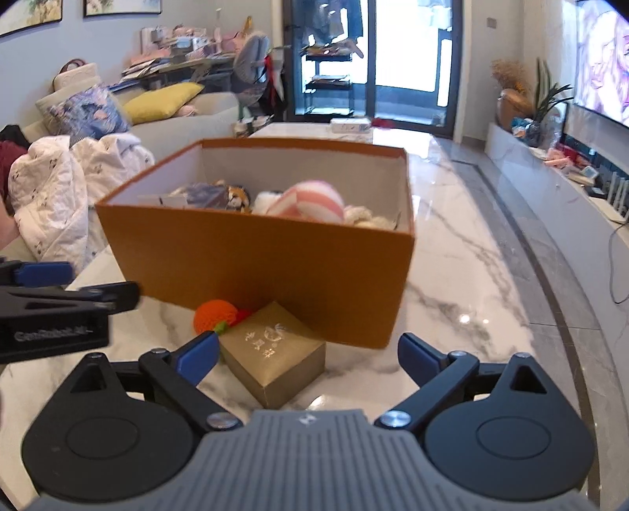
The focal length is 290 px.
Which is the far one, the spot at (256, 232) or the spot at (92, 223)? The spot at (92, 223)
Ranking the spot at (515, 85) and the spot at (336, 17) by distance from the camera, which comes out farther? The spot at (336, 17)
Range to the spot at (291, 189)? 0.21 metres
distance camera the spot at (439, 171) 0.59 metres
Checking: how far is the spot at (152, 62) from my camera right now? 1.40 metres
